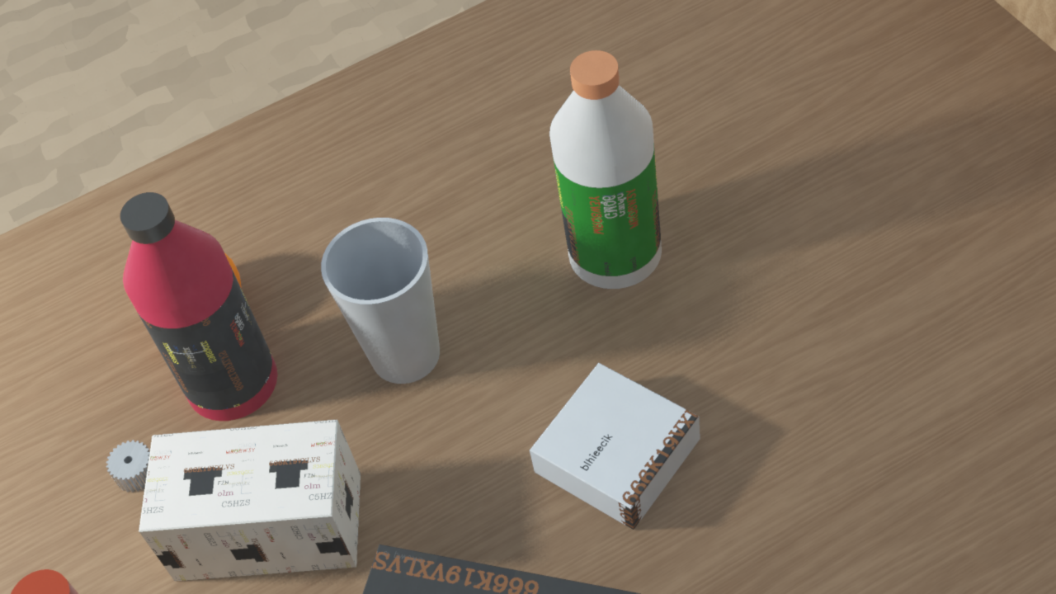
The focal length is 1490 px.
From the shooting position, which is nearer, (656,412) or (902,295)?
(656,412)

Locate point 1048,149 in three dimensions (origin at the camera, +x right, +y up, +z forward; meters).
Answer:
(0.380, 0.108, 1.089)

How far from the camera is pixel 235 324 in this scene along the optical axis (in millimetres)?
970

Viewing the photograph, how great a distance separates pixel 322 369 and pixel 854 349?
14.52 inches

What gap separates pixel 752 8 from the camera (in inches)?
47.59

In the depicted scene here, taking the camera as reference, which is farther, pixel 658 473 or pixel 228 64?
pixel 228 64

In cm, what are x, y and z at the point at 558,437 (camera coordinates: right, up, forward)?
(1.9, -9.1, 96.0)

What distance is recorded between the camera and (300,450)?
3.045 ft

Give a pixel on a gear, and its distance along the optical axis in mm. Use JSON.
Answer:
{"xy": [129, 465], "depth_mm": 1000}

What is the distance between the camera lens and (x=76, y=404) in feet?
3.468

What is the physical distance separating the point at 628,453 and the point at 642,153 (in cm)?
19.3

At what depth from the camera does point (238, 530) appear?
91.1 cm

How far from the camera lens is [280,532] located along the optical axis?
0.914m

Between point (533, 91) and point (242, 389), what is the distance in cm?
34.7

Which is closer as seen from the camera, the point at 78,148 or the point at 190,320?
the point at 190,320

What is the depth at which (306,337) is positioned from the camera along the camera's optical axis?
42.04 inches

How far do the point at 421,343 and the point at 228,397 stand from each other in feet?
0.448

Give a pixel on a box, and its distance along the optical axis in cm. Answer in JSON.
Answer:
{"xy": [252, 501], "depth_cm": 91.1}

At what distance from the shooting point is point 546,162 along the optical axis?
1138 millimetres
